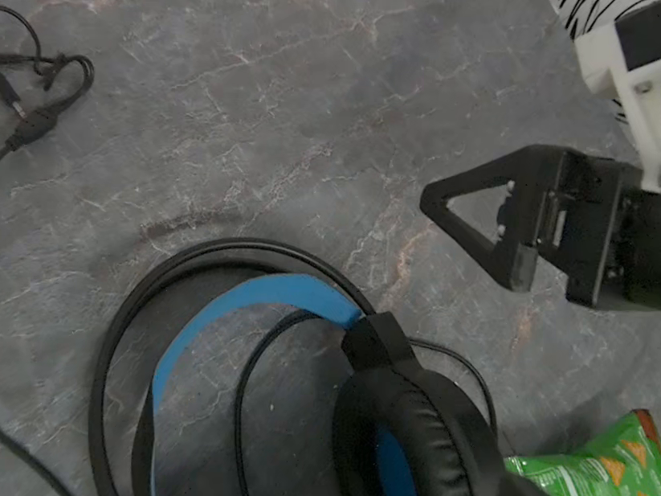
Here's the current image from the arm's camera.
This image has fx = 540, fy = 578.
Point (x=40, y=303) — depth in mm? Just the number.
284
Find the distance between point (x=97, y=16) and the camera. I need it in mm. Just the number.
350
What depth does the camera see point (x=647, y=29) at in mm? Just the number.
290
Distance of the white bracket seen at (x=617, y=76) from the lens in mm? Just the number.
295
Less than 200 mm between the lens and point (x=361, y=493)? (yes/no)
no
Point (x=587, y=295) to the white bracket seen at (x=617, y=76), how far in mm? Just the number.
108
Judging from the image, how far is point (x=647, y=29) from point (x=581, y=230) in mm? Just the number.
104
Find the distance between point (x=587, y=295) and the camera. I need it in mm. Just the number.
272
